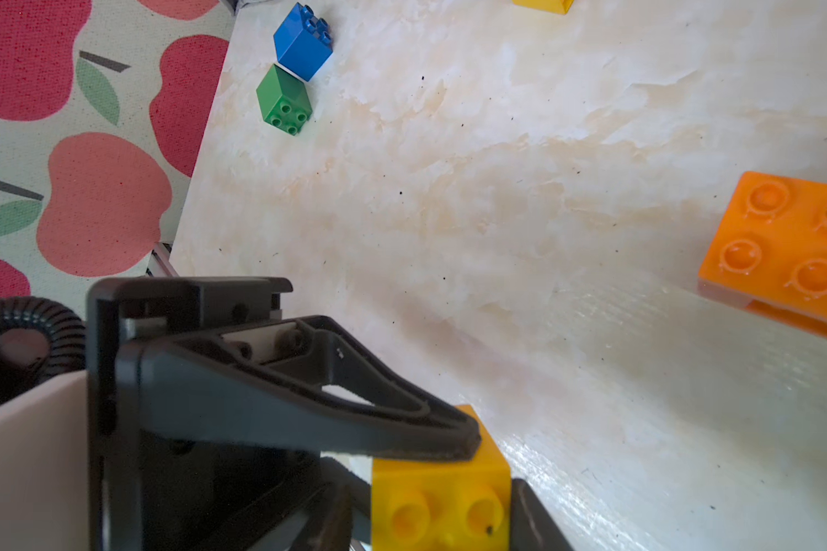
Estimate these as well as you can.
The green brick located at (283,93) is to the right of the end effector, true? no
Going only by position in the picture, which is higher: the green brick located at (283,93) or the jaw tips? the green brick located at (283,93)
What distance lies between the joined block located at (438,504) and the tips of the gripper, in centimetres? 1.5
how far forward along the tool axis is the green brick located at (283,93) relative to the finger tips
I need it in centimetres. 29.8
